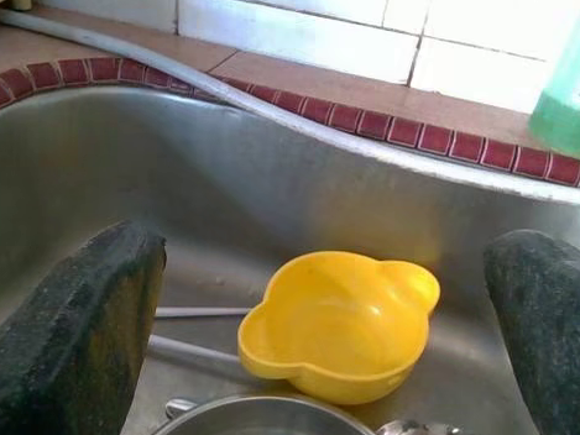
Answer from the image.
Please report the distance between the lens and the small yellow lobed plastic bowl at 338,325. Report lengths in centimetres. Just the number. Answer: 34.2
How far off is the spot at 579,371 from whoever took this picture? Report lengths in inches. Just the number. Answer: 2.8
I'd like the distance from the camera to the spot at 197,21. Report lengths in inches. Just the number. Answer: 15.5
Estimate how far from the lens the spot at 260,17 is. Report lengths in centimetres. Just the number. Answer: 37.9
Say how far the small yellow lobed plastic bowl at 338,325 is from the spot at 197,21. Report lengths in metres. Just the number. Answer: 0.263
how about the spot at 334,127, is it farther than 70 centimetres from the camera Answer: No
